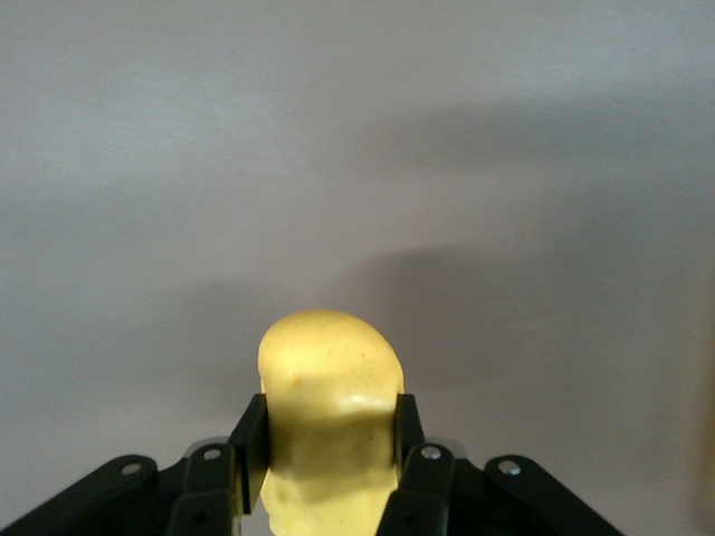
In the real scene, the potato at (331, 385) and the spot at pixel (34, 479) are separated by 27.9 centimetres, point to point.
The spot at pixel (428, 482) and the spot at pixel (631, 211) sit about 20.9 centimetres from each other.
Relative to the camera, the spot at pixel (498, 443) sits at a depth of 28.1 centimetres.
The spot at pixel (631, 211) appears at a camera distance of 23.9 centimetres.
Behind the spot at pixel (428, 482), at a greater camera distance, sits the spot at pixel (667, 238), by 14.1 centimetres.
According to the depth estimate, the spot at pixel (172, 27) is 21.1 centimetres from the camera.
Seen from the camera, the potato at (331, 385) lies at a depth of 13.2 centimetres.
